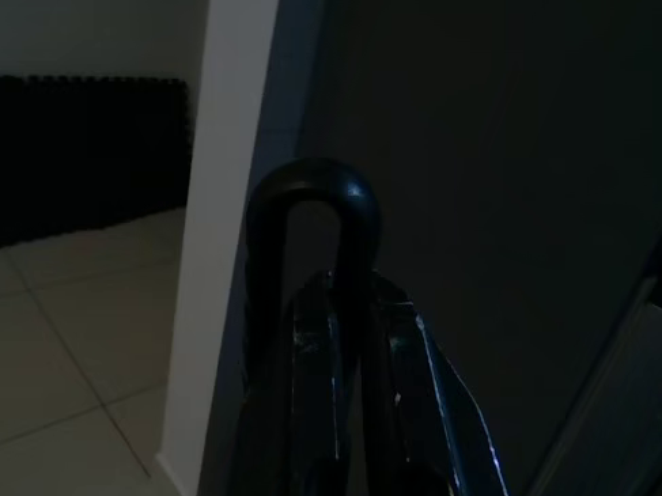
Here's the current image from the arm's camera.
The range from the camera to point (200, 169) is 82.0cm.
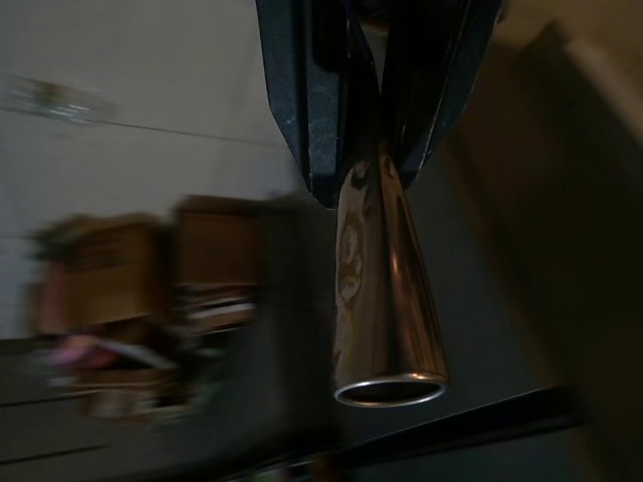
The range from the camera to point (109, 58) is 87.4cm.
